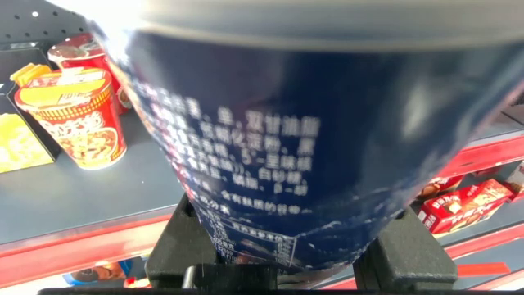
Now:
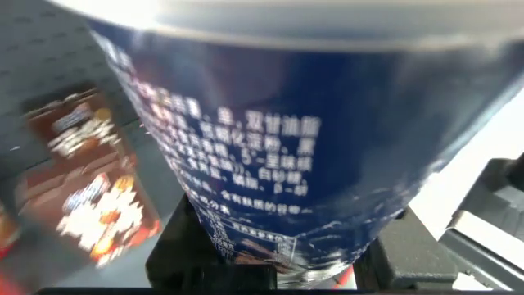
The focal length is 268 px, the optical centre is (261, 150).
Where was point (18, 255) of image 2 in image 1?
[128, 118]
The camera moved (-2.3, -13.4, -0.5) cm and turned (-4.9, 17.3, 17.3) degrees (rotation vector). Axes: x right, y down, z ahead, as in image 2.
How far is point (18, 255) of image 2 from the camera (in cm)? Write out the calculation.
In image 1: (128, 118)
Lens distortion: small
Without the rotation = (128, 118) rotated by (4.9, -17.3, -17.3) degrees = (-5, 150)
Disparity in y = 150 - 255 = -105 px
Pixels from centre = 150 - 150 = 0 px
Depth = (focal length × move down - pixels from centre × move ahead) / disparity = (268 × (-13.4) - 0 × (-0.5)) / (-105) = (-3591.2 - 0) / (-105) = -3591.2 / (-105) = 34.2 cm
